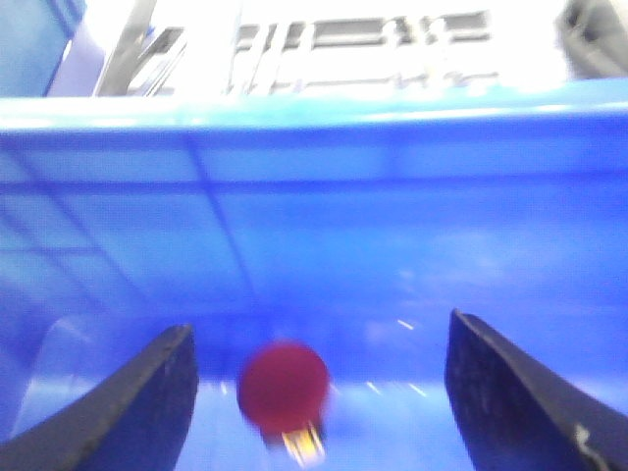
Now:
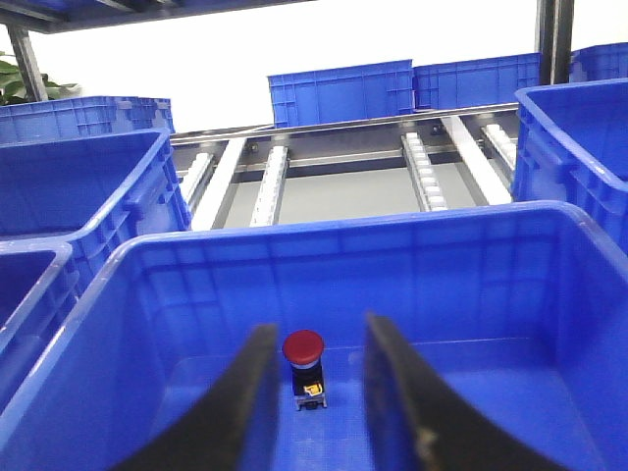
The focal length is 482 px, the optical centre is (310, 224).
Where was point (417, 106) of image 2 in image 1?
out of view
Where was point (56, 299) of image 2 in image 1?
out of view
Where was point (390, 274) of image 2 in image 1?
[490, 221]
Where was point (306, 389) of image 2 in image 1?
[288, 441]
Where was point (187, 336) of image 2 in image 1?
[56, 291]
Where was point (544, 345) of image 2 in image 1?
out of view
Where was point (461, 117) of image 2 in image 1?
out of view
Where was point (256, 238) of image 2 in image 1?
[159, 139]
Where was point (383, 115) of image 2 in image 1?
out of view
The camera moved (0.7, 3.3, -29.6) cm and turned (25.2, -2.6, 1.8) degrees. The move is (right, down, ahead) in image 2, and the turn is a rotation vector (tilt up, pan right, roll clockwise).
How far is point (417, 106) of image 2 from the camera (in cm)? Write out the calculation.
Match in image 1: out of view, so can't triangulate
Estimated depth ≈ 183.4 cm
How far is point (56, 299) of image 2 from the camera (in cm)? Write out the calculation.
Match in image 1: out of view, so can't triangulate
Estimated depth ≈ 44.1 cm
